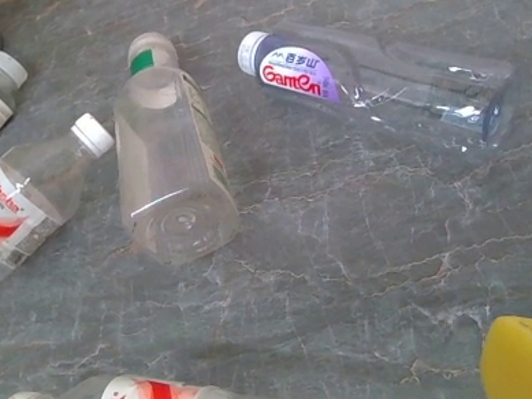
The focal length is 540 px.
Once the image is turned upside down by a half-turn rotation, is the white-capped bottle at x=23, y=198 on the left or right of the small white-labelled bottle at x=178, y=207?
right
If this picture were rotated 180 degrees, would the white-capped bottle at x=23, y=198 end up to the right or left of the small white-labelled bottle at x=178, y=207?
right
